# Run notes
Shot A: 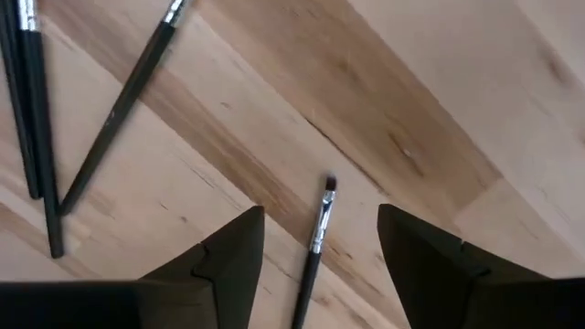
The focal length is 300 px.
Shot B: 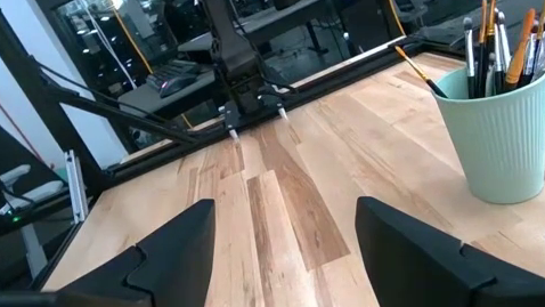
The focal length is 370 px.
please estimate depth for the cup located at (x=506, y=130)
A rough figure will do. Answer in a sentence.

The distance between the camera and the cup located at (x=506, y=130) comes out to 283 millimeters.

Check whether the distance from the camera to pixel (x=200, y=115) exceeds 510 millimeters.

Yes

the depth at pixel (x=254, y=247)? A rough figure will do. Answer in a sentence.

Pixel (x=254, y=247) is at a depth of 409 millimeters.

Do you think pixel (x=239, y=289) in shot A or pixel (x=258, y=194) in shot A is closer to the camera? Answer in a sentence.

Between pixel (x=239, y=289) in shot A and pixel (x=258, y=194) in shot A, the one closer to the camera is pixel (x=239, y=289) in shot A.

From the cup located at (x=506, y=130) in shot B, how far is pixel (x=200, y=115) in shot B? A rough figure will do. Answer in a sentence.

The cup located at (x=506, y=130) in shot B and pixel (x=200, y=115) in shot B sit about 926 millimeters from each other.

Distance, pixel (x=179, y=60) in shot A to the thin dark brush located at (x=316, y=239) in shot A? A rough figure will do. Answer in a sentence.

Pixel (x=179, y=60) in shot A and the thin dark brush located at (x=316, y=239) in shot A are 100 millimeters apart.

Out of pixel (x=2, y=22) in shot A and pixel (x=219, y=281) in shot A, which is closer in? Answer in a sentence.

When pixel (x=2, y=22) in shot A and pixel (x=219, y=281) in shot A are compared by distance to the camera, the closer is pixel (x=219, y=281) in shot A.

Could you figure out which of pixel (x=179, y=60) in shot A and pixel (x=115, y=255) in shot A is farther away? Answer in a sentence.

Looking at pixel (x=179, y=60) in shot A and pixel (x=115, y=255) in shot A, the one further back is pixel (x=115, y=255) in shot A.

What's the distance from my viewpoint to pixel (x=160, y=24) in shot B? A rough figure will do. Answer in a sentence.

The distance between the camera and pixel (x=160, y=24) in shot B comes out to 3477 millimeters.

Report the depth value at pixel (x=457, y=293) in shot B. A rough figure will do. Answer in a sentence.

The distance between the camera and pixel (x=457, y=293) in shot B comes out to 64 millimeters.

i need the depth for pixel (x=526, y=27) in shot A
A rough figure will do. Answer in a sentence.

Measured from the camera, pixel (x=526, y=27) in shot A is 115 millimeters away.

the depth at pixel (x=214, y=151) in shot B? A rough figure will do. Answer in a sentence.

Pixel (x=214, y=151) in shot B sits 715 millimeters from the camera.

